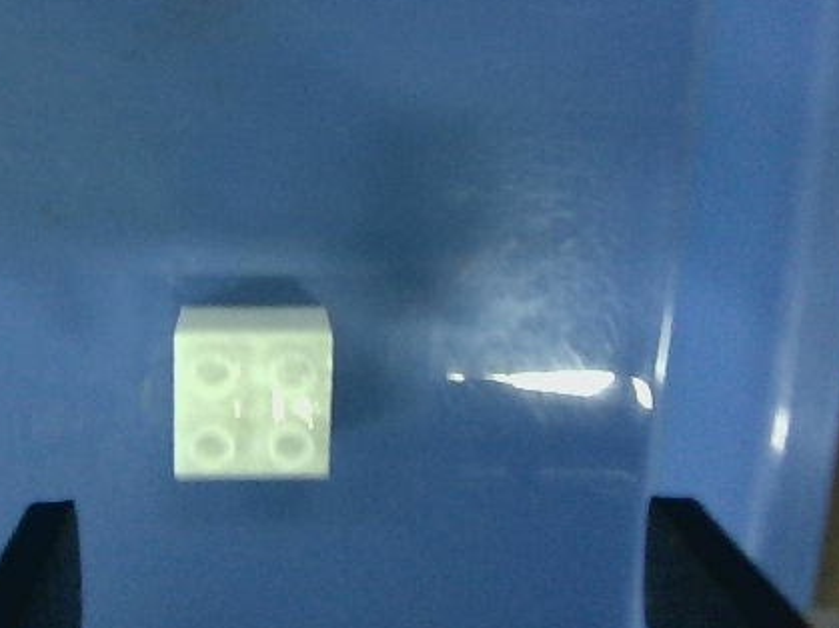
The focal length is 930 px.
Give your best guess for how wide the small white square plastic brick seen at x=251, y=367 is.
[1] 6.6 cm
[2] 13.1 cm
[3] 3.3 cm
3
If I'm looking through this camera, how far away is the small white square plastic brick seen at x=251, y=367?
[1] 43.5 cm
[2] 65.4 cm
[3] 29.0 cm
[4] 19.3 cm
4
